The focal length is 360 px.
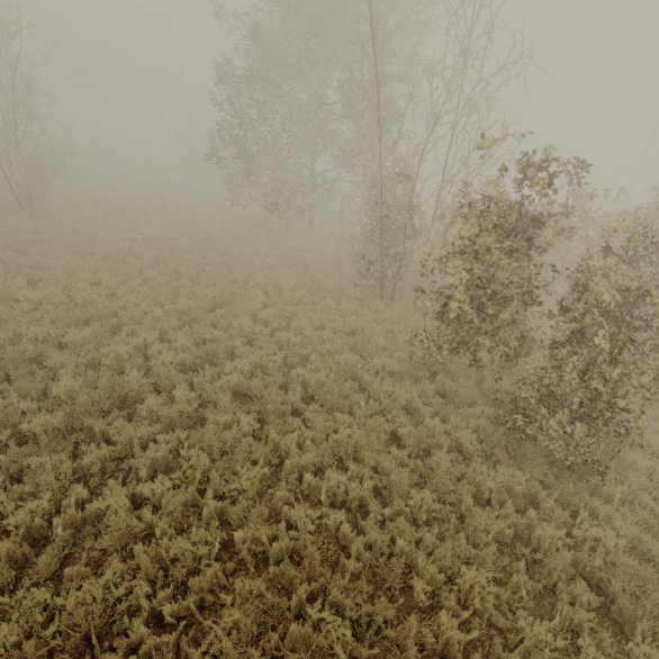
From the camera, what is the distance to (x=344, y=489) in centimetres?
542

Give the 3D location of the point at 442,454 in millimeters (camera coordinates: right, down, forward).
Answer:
(1909, 2107, 6124)

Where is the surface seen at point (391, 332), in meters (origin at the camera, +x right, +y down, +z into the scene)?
(1.97, 0.07, 11.31)

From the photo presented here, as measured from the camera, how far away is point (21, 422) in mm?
6215

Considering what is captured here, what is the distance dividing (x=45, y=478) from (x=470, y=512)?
20.5ft

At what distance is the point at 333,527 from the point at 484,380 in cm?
589

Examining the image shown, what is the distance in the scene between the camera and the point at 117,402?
698 centimetres

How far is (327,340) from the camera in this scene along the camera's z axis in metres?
10.2

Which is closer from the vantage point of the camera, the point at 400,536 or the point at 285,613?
the point at 285,613

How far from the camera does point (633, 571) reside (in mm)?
4754

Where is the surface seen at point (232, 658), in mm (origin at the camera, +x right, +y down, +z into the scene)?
(-968, 3275, 3708)

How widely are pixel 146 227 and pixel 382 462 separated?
17.7 m

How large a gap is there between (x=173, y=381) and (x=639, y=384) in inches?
324

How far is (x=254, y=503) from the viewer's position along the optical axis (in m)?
5.61

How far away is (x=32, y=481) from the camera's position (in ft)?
17.4

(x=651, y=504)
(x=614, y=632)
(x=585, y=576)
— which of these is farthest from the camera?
(x=651, y=504)

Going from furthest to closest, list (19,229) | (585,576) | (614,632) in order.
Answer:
(19,229) > (585,576) > (614,632)

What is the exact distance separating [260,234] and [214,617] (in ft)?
60.3

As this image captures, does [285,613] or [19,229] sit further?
[19,229]

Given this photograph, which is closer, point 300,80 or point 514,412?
point 514,412

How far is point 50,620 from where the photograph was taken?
13.4 feet

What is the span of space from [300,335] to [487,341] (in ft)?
14.8
